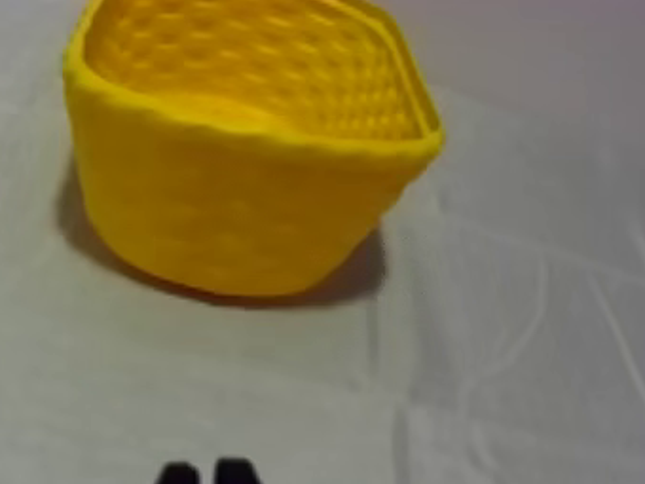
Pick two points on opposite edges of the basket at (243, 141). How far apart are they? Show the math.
Physical size: about 17.0 cm
Edges: (73, 145), (442, 145)
Size in the image = 442 - 73 = 369 px
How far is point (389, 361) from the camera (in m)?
0.374
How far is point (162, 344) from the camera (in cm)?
34.7
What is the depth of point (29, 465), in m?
0.288
